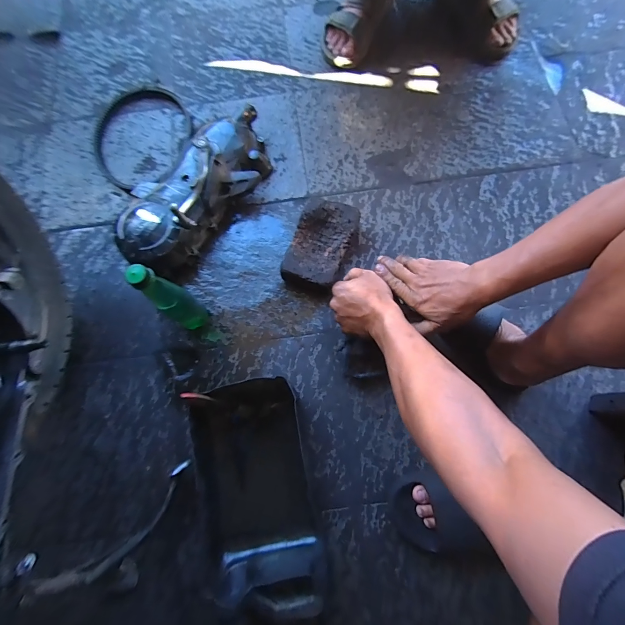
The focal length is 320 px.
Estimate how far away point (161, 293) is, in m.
0.508
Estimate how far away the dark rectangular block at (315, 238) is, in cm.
64.1
